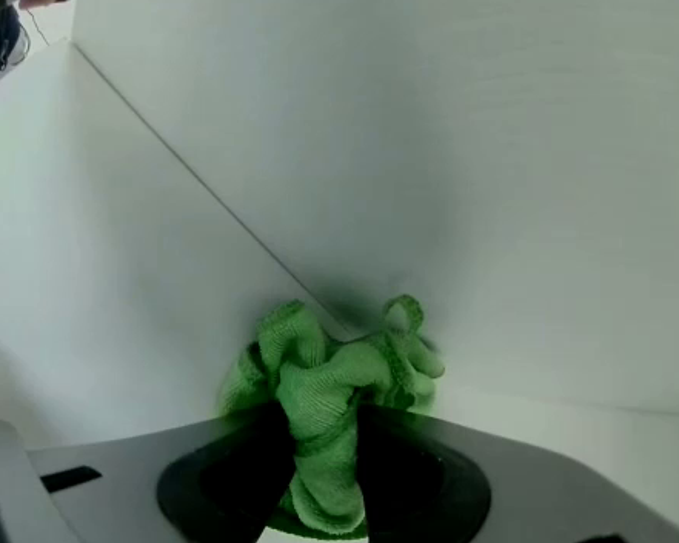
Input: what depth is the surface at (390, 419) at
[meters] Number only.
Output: 0.08
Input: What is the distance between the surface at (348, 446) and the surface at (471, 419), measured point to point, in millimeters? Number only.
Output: 105
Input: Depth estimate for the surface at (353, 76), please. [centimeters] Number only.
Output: 6
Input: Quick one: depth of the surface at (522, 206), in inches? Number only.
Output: 3
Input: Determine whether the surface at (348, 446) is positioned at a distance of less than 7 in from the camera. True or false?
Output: true
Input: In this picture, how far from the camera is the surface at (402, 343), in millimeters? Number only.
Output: 104
